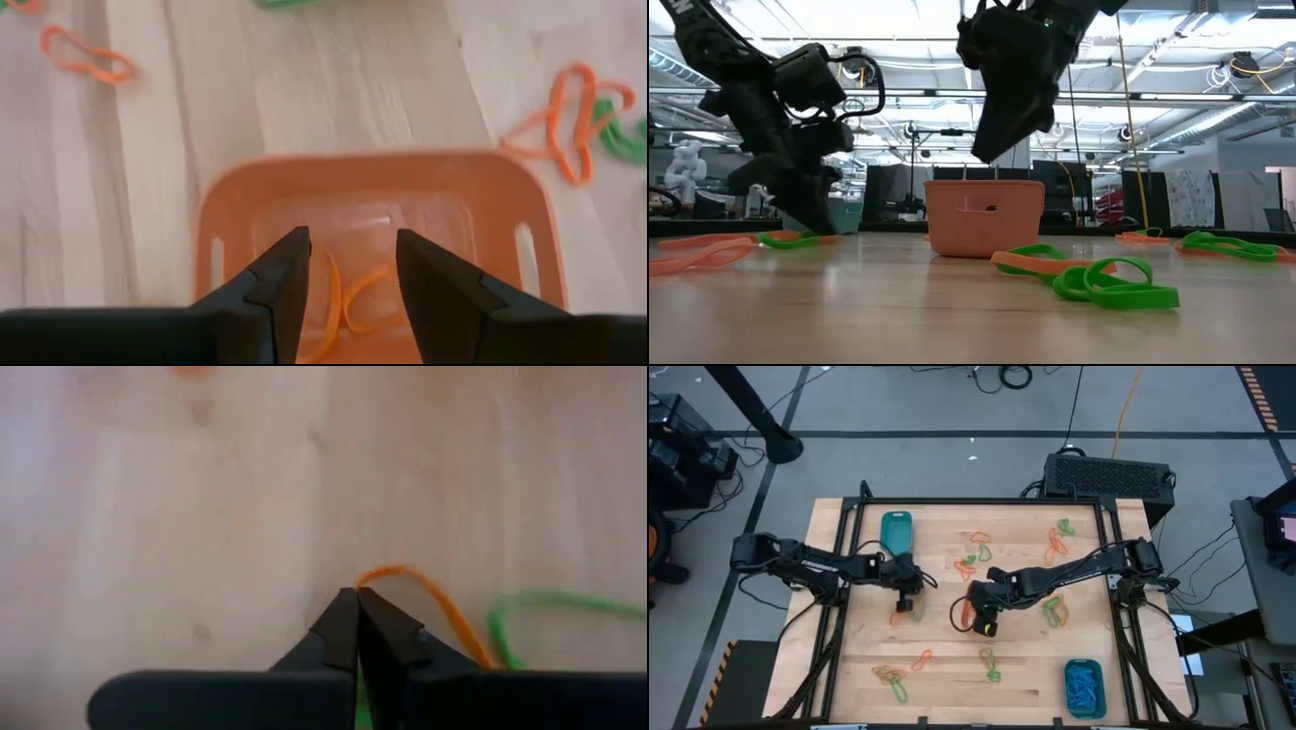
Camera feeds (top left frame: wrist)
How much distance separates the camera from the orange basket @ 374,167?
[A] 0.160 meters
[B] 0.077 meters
[A]

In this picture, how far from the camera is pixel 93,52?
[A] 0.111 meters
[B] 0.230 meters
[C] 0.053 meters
[B]

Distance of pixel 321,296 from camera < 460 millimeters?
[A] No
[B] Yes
[B]

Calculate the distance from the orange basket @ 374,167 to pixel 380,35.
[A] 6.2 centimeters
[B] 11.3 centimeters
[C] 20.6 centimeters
[B]

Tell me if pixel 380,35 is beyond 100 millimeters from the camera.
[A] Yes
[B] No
[A]

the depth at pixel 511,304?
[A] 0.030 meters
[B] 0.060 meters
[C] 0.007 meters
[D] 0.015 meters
[B]

